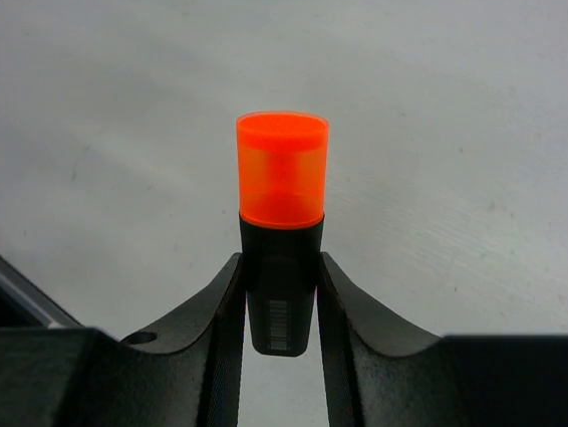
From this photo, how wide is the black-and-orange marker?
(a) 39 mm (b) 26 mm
b
